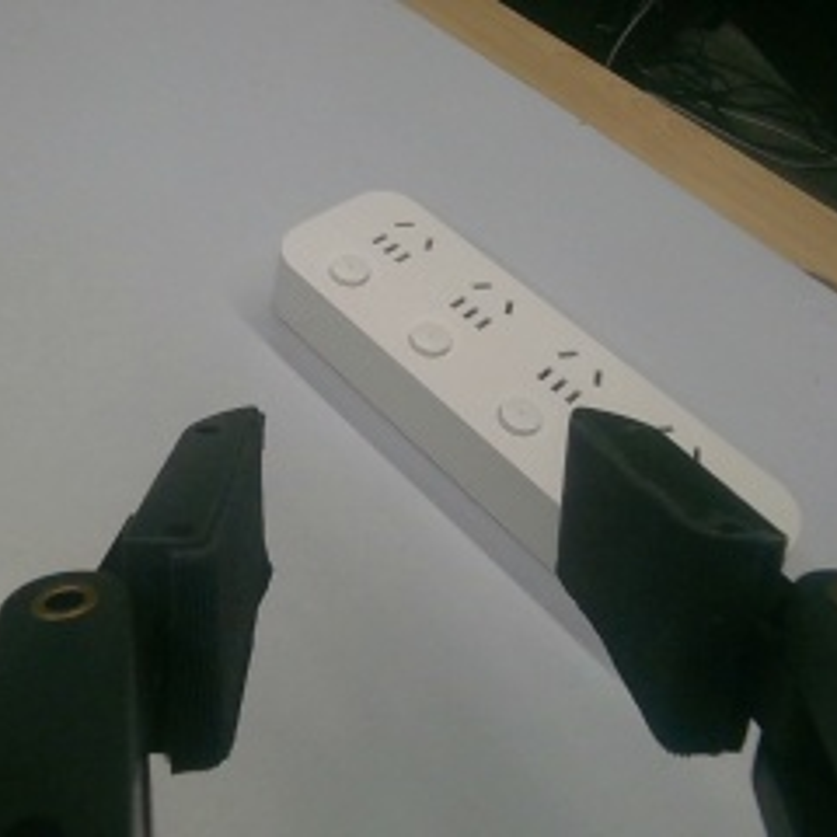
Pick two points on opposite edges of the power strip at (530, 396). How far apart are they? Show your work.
Real size ≈ 7.3 cm
Opposite edges: (462, 486), (581, 331)
Apparent size = √((581 − 462)² + (486 − 331)²) = 195 px
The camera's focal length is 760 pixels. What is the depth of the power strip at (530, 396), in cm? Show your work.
Depth = focal length × real size ÷ apparent size = 760 × 7.3 ÷ 195 = 28.5 cm
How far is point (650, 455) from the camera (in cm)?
8.8
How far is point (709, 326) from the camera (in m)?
0.335
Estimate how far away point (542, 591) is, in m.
0.251
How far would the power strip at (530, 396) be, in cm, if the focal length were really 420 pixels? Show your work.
Depth = focal length × real size ÷ apparent size = 420 × 7.3 ÷ 195 = 15.7 cm
